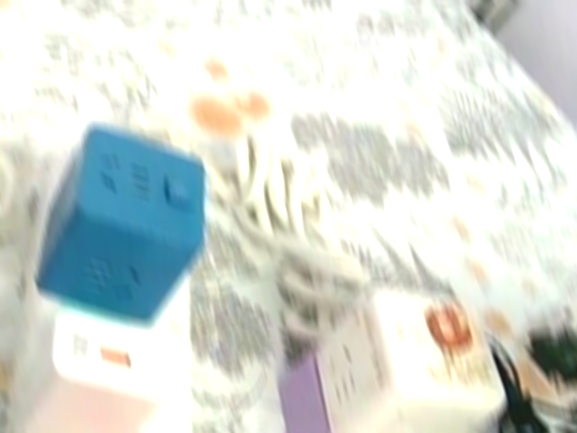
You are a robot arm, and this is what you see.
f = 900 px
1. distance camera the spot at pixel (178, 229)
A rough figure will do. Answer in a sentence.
Looking through the camera, the spot at pixel (178, 229) is about 387 millimeters away.
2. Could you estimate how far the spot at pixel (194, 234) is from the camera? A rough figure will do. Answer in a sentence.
The range from the camera to the spot at pixel (194, 234) is 389 millimeters.
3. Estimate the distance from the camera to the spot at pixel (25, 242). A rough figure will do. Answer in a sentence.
The spot at pixel (25, 242) lies at roughly 458 millimeters from the camera.
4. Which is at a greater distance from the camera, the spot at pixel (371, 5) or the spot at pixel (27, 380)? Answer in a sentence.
Between the spot at pixel (27, 380) and the spot at pixel (371, 5), the one that lies farther from the camera is the spot at pixel (371, 5).
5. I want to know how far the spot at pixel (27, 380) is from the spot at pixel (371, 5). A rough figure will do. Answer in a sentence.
From the spot at pixel (27, 380) to the spot at pixel (371, 5) it is 564 millimeters.
